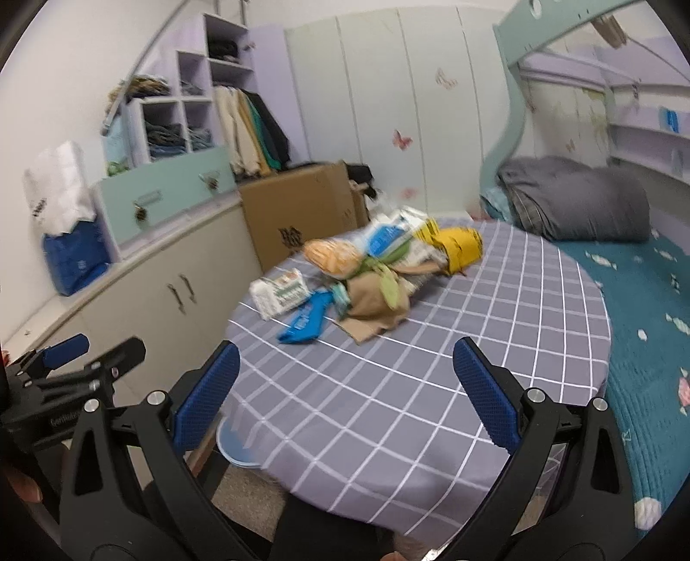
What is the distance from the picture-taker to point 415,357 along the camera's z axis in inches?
9.91

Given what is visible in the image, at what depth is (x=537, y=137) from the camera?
4.109ft

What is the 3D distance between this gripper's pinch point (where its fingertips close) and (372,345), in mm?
160

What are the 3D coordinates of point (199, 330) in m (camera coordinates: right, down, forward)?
(-0.576, 0.251, 0.899)

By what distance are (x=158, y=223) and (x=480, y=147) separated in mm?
1778

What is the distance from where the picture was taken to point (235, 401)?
0.773 ft

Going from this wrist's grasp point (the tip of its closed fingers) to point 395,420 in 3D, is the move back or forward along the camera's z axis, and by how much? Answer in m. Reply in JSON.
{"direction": "forward", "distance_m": 0.062}

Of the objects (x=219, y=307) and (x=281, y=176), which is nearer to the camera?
(x=219, y=307)

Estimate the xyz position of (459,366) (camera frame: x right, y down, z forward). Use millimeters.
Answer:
(50, 45, 105)

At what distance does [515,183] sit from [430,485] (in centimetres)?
141.6

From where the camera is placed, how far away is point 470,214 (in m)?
1.630

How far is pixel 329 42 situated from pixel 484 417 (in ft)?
6.422

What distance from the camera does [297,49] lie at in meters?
1.336

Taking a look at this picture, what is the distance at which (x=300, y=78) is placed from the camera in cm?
144.1

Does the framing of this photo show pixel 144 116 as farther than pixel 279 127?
No

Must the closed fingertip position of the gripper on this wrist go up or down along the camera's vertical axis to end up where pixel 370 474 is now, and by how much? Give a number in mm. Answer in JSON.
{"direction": "down", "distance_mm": 117}

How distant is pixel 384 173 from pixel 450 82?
771 millimetres

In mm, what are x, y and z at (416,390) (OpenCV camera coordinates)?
(62, 111, 215)

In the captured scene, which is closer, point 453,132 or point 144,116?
point 144,116

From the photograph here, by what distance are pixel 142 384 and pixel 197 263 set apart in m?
0.508

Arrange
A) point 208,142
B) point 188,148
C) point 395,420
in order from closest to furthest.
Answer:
point 395,420 → point 188,148 → point 208,142

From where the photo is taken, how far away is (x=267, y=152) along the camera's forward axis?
4.243 ft

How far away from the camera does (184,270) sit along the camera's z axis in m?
0.851

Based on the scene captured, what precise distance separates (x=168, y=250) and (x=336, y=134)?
1.269 metres

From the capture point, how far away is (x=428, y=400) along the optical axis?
202 millimetres

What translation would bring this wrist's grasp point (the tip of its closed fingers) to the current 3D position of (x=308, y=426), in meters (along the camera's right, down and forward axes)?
(-0.035, 0.102, 0.070)

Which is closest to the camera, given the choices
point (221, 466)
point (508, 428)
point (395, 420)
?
point (508, 428)
